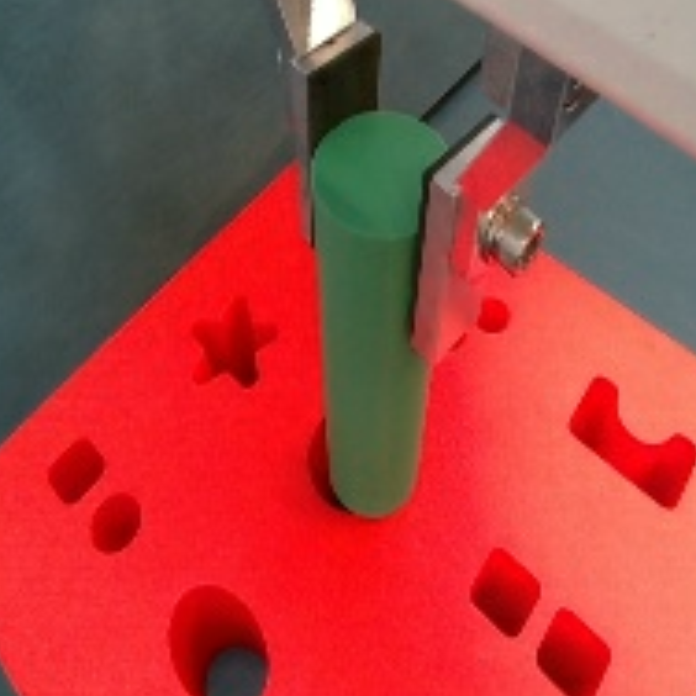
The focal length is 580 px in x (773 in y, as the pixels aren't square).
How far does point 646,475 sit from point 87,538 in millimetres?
208

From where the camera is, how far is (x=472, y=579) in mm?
189

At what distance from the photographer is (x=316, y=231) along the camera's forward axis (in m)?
0.133

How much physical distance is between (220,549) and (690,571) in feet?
0.515

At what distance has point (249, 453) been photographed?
0.215 metres

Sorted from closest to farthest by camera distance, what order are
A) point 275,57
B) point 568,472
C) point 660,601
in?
point 660,601 → point 568,472 → point 275,57

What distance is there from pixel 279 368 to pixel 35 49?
0.503 ft

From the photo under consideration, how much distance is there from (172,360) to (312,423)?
0.208 ft

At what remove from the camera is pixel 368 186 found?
12.8cm

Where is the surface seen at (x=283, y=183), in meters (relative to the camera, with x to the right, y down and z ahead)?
(-0.032, -0.060, 0.286)

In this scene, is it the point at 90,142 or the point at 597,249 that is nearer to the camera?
the point at 90,142

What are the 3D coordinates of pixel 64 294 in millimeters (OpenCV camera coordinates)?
(-128, -18, 262)

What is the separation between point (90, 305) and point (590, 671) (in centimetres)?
23.5

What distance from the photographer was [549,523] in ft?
0.646

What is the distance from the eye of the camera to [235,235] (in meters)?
0.270

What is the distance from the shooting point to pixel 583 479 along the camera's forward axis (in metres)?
0.204

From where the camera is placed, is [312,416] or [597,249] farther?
[597,249]

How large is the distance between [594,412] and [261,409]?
13.3 cm

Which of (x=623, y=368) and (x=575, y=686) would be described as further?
(x=623, y=368)

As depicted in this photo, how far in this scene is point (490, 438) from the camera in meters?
0.214

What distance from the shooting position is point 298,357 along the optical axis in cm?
23.6

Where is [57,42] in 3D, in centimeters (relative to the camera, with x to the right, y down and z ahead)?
(-13.0, -10.2, 26.2)

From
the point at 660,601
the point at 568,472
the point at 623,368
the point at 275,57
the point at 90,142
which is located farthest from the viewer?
the point at 275,57
